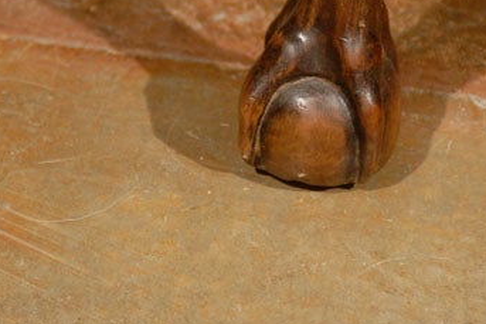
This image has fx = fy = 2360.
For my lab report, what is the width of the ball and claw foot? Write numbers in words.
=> Sixty-six millimetres.
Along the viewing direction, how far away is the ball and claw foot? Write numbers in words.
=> Nine hundred forty-six millimetres.
